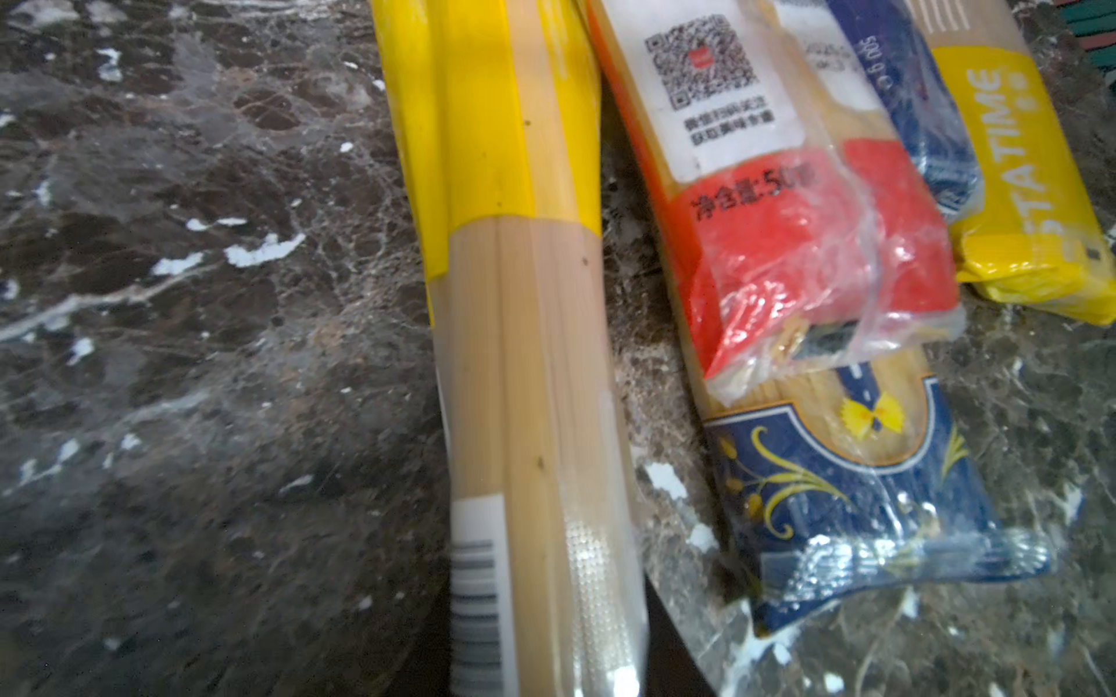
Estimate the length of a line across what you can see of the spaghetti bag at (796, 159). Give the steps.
Physical size ≈ 7.0 cm
Opposite edges: (653, 206), (892, 128)
Apparent size = √((892 − 653)² + (206 − 128)²) = 251 px
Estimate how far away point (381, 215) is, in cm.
13.1
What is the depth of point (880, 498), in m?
0.11
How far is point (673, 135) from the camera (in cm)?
10.3
